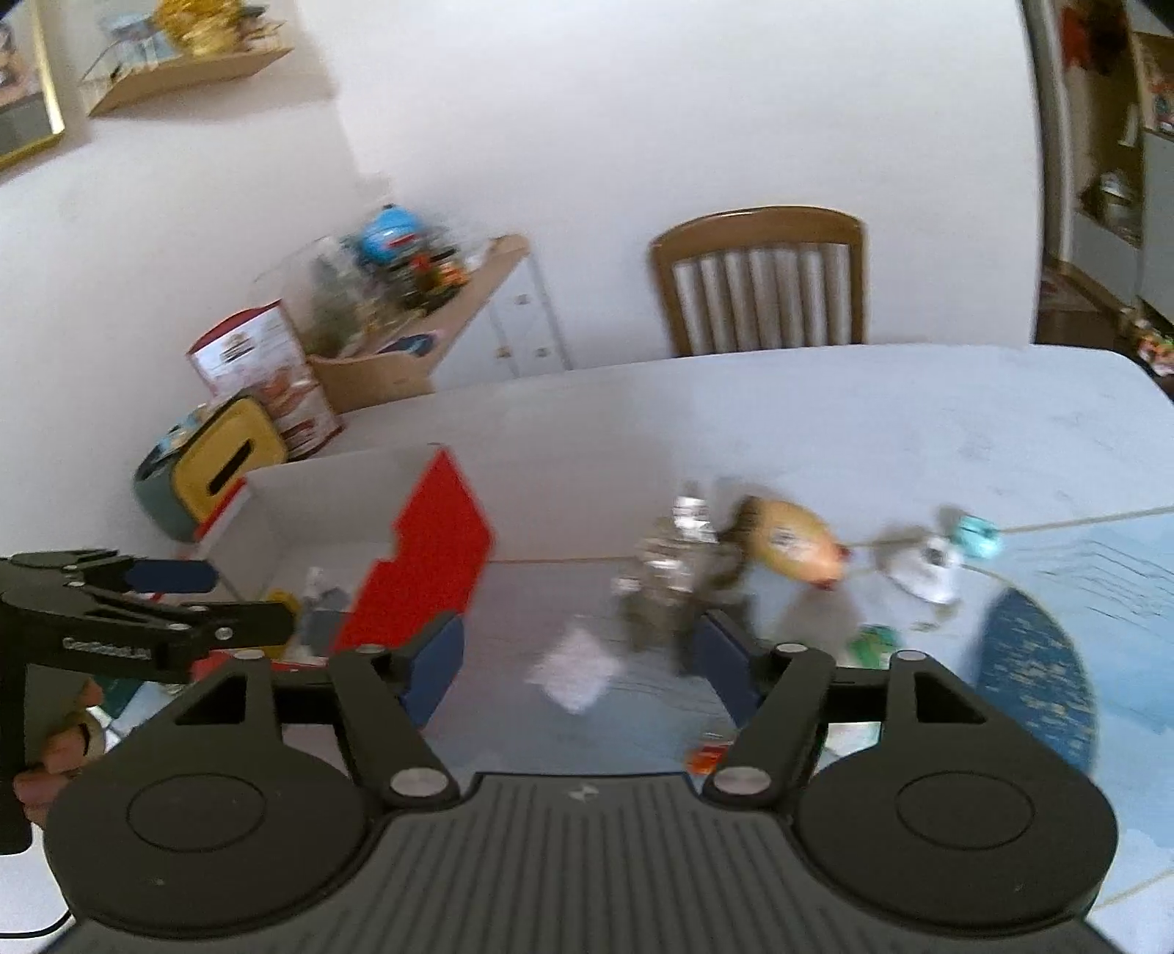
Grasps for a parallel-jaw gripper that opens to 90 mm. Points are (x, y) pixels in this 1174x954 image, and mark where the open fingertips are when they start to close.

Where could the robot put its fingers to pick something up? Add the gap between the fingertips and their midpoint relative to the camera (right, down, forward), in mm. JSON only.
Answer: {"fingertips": [[889, 543], [968, 622]], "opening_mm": 87, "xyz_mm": [237, 62, 320]}

